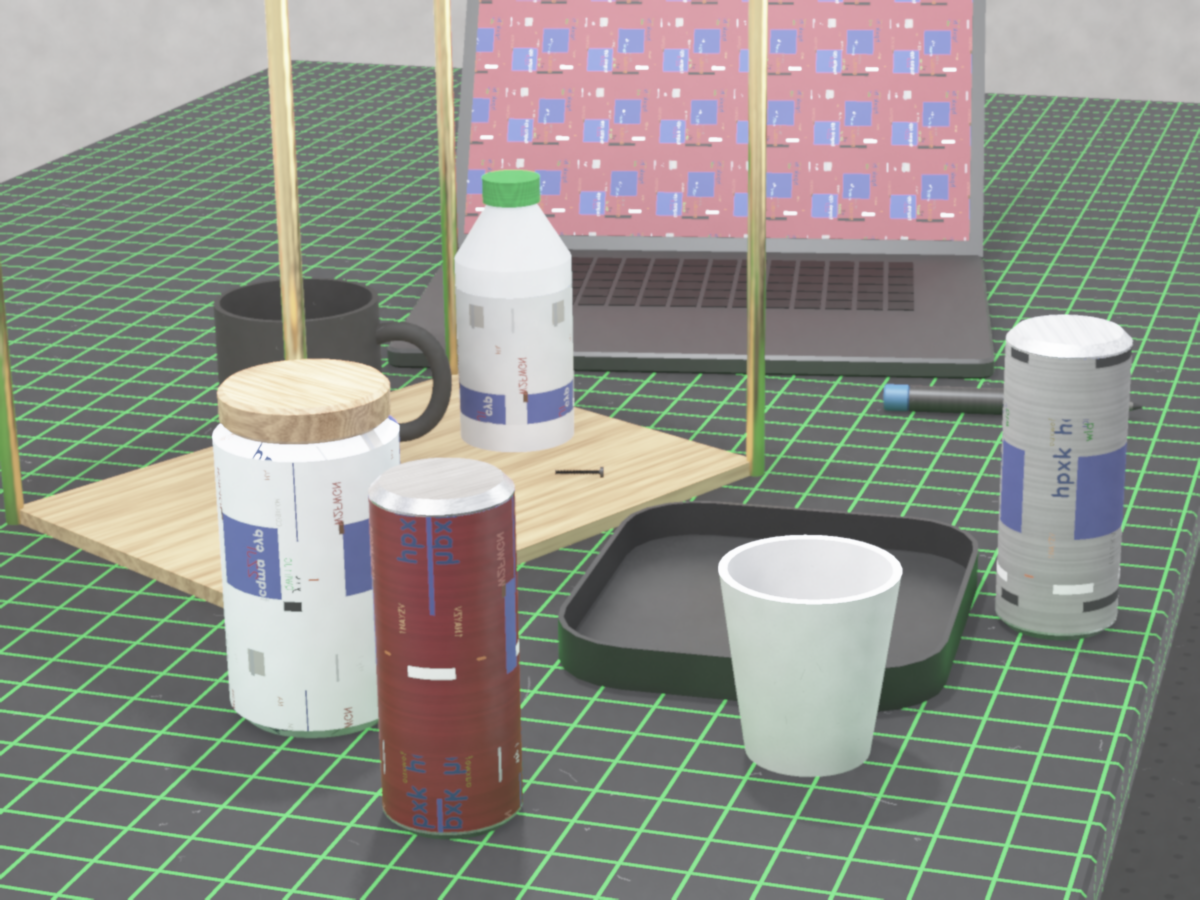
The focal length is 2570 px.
pixel (1073, 400)/the laptop at (677, 179) farther from lens: laptop at (677, 179)
depth to the cup at (809, 648) (centimetres): 96.8
farther from viewpoint the jar at (301, 541) vs pixel (983, 356): pixel (983, 356)
